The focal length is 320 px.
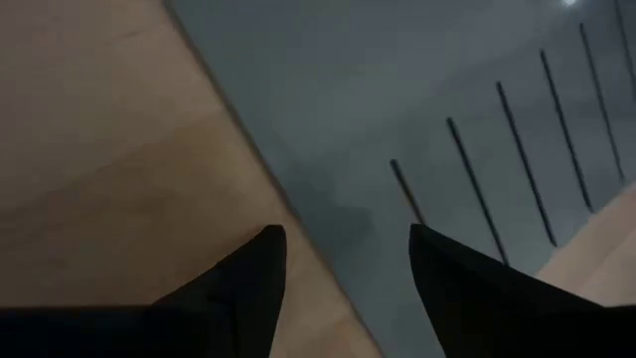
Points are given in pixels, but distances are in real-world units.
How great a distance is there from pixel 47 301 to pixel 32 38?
0.067 metres

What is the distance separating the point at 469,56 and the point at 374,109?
2.34 inches

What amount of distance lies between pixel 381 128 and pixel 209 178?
0.070 m

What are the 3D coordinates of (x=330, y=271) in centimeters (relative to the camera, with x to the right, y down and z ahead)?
(0.4, 3.3, 11.7)

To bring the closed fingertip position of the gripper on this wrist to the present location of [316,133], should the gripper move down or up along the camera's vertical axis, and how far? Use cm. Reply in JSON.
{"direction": "up", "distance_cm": 3.7}

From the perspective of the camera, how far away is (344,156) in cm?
12.3

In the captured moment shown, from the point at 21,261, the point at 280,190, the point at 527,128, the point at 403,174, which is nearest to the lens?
the point at 21,261

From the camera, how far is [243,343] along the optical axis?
66mm

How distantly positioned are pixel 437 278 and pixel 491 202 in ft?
0.292

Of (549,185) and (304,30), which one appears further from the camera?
(549,185)

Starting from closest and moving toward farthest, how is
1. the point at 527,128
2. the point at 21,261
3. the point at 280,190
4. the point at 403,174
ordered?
the point at 21,261
the point at 280,190
the point at 403,174
the point at 527,128

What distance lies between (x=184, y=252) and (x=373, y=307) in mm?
75

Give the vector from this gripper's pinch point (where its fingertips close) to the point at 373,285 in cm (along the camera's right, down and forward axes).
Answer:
(1.1, 2.2, 1.7)

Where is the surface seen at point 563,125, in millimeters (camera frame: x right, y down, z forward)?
(136, -31, 177)

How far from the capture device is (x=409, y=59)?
0.446 feet

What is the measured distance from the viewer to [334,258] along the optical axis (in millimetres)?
118

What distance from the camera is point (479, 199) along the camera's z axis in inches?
6.03

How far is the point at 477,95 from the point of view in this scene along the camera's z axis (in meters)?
0.151

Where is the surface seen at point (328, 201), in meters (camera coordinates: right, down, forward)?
(0.003, 0.007, 0.118)

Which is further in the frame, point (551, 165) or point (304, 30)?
point (551, 165)

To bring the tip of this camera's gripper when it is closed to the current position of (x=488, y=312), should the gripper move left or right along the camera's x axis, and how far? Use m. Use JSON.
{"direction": "right", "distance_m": 0.024}

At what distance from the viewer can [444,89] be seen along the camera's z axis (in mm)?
144

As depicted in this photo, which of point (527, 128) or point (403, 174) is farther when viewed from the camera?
point (527, 128)

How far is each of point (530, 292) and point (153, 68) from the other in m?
0.105

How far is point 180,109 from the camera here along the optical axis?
91mm

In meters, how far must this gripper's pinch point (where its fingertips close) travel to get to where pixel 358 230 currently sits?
0.015

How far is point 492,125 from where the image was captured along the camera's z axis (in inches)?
6.14
